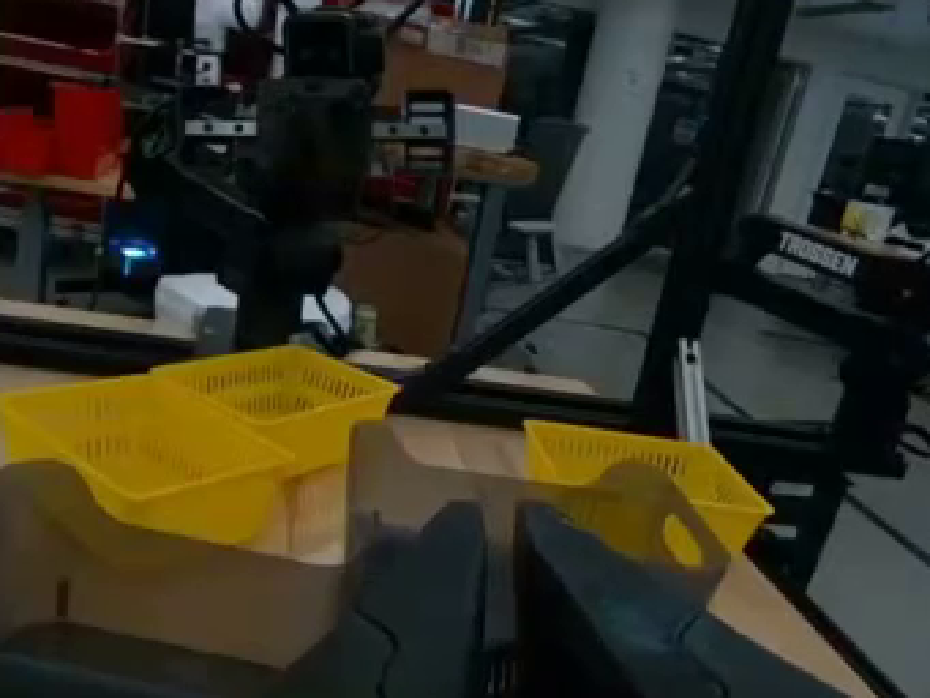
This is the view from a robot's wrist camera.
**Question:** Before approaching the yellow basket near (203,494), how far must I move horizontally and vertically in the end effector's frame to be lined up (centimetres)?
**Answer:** Left by 13.5 centimetres, then down by 15.8 centimetres.

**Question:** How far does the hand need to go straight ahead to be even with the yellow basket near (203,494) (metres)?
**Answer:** 0.332 metres.

